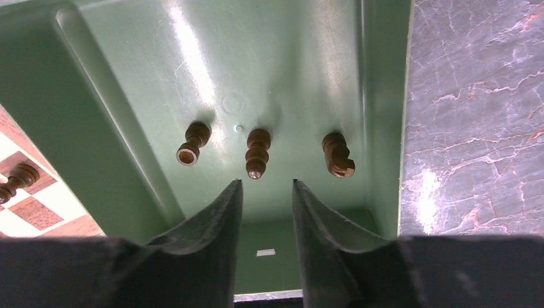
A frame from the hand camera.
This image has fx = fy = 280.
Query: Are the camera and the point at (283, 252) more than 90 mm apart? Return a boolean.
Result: True
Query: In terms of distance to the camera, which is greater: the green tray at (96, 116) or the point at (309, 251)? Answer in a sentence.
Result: That would be the green tray at (96, 116).
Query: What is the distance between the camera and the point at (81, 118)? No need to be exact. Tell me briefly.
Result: Approximately 168 mm.
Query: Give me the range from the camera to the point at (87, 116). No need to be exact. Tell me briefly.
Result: Looks like 173 mm.
